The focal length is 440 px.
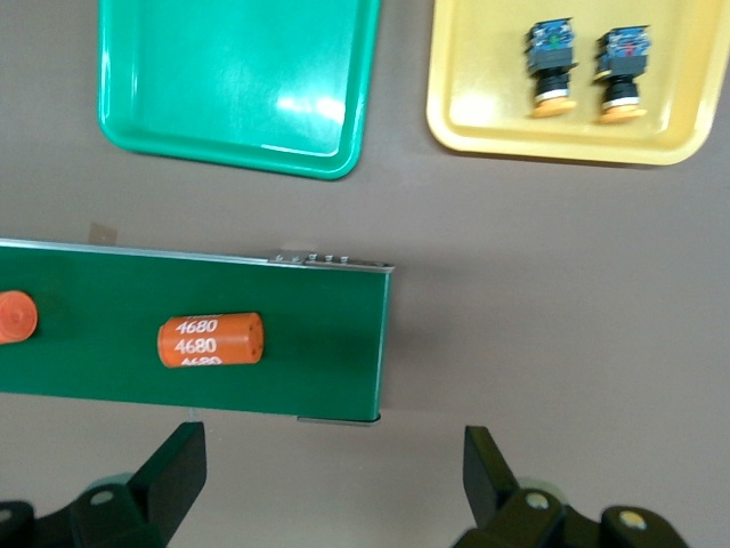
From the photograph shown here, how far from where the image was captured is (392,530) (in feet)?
1.778

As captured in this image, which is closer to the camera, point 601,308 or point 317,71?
point 317,71

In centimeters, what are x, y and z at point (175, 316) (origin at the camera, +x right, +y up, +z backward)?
(-17.9, -3.8, -40.7)

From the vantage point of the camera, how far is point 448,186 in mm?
450

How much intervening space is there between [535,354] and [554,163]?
205 mm

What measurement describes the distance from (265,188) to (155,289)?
0.474 feet

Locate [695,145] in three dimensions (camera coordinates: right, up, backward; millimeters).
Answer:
(308, 123, -411)

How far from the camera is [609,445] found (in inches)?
20.10

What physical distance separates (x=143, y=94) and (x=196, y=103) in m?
0.054

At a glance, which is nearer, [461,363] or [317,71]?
[317,71]

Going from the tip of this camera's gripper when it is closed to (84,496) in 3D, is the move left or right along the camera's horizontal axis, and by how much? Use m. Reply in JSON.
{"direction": "left", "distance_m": 0.057}

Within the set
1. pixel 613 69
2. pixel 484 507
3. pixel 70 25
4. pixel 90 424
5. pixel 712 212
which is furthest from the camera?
pixel 90 424

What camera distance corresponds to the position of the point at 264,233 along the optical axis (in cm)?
46.4

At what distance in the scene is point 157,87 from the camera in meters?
0.433

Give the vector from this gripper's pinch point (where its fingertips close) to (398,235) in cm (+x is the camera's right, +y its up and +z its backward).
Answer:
(4.3, 10.1, -29.8)

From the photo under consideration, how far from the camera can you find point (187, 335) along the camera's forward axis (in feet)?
1.246

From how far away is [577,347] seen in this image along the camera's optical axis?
48.5cm

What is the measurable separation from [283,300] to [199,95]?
0.222 meters

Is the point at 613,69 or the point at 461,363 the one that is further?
the point at 461,363

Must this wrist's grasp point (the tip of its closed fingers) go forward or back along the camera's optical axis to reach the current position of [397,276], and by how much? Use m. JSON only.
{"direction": "forward", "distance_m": 0.307}

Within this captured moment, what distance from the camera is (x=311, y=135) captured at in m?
0.440

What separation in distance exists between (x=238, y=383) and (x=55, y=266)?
20.0cm

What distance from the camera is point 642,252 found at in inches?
18.14

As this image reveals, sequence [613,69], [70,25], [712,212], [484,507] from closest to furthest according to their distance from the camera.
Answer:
[484,507]
[613,69]
[70,25]
[712,212]

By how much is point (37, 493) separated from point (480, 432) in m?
0.635

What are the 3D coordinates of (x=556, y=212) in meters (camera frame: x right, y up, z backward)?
(0.194, 0.065, -0.453)

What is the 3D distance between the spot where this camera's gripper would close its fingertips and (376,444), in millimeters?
379
